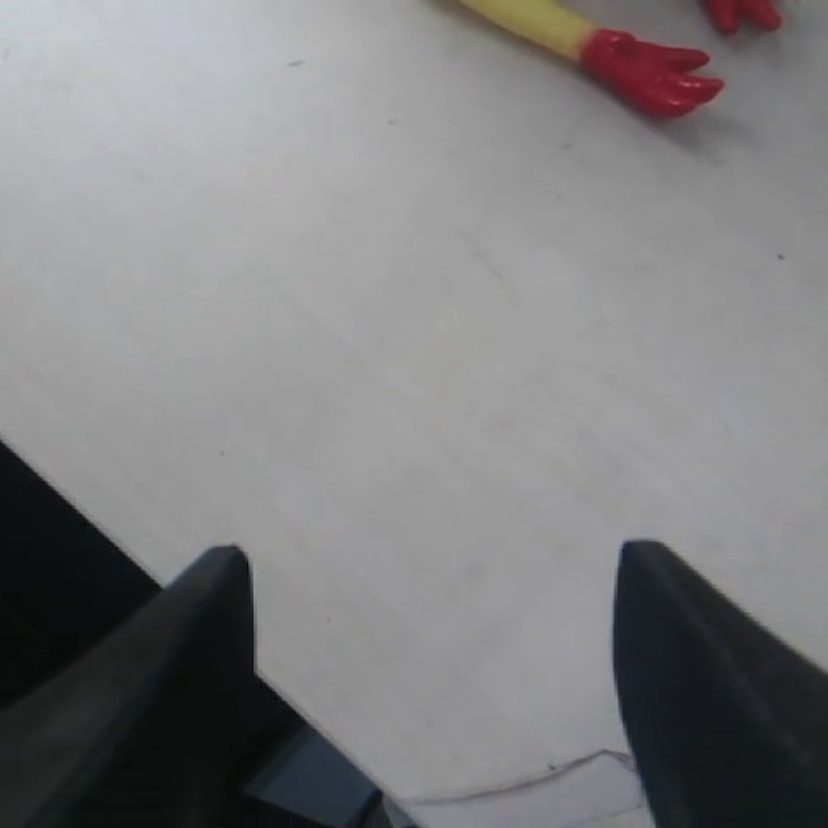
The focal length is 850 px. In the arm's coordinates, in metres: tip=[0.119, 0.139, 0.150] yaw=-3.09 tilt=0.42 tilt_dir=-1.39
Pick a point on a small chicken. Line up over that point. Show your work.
Small chicken: at (652, 76)
Where the gripper would land: (451, 502)
Error right in the picture ≈ 0.064 m
Error up in the picture ≈ 0.143 m
Picture right, in the arm's axes = (cos(yaw), sin(yaw)) = (cos(-3.09), sin(-3.09)) = (-0.999, -0.052)
Picture up, in the arm's axes = (-sin(yaw), cos(yaw)) = (0.052, -0.999)
Move = error right × picture right + error up × picture up = 0.064 × (-0.999, -0.052) + 0.143 × (0.052, -0.999) = (-0.057, -0.146) m
Target = tip + move = (0.119, 0.139) + (-0.057, -0.146) = (0.062, -0.007) m
Length of the move = √((-0.057)² + (-0.146)²) = 0.157 m
Lined up before the move (within 0.02 m)? 0.157 ≥ 0.02, so no
